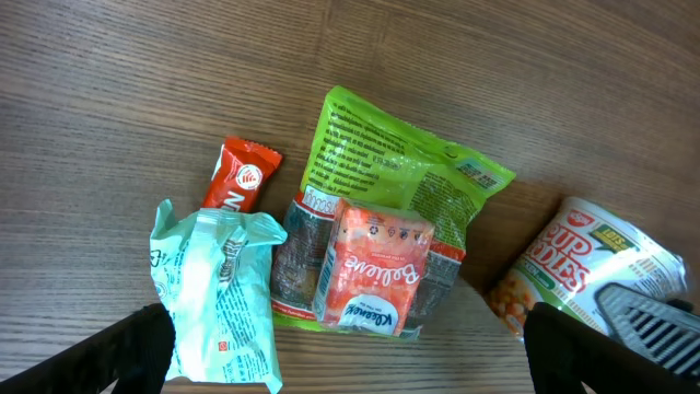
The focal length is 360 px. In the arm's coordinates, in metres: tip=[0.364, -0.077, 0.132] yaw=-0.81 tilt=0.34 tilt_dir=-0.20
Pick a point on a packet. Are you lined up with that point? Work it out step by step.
Packet: pixel (212, 246)
Spot straight below the gripper: (289, 199)
Error right in the image ≈ -0.042 m
Error up in the image ≈ -0.012 m
Image right, in the arm's axes = (cos(yaw), sin(yaw)) = (cos(-0.81), sin(-0.81)) = (0.689, -0.724)
Image up, in the arm's axes = (-sin(yaw), cos(yaw)) = (0.724, 0.689)
Move = error right × image right + error up × image up = -0.042 × (0.689, -0.724) + (-0.012) × (0.724, 0.689) = (-0.038, 0.022) m
New position = tip + move = (0.364, -0.077) + (-0.038, 0.022) = (0.326, -0.055) m
Distance to move = √((-0.038)² + 0.022²) = 0.044 m
Lined up (within 0.02 m)? 0.044 ≥ 0.02, so no
